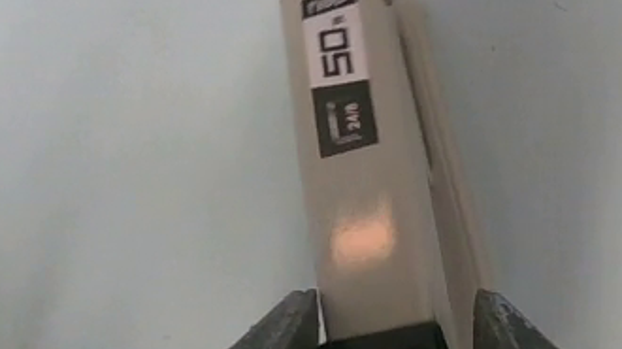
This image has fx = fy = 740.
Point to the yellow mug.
This image doesn't seem to have a yellow mug in it.
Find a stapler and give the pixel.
(364, 182)
